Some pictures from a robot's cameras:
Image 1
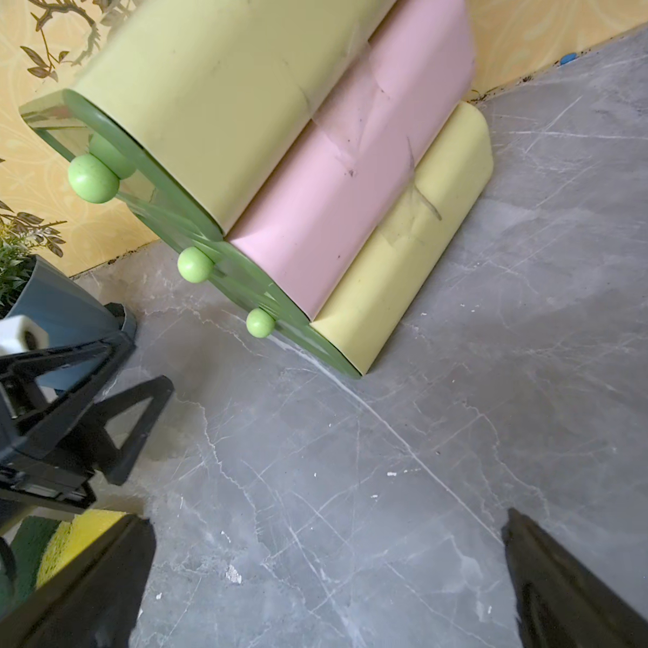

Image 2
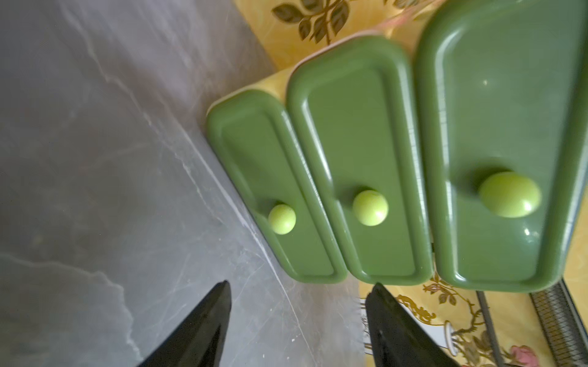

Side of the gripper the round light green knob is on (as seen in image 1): left
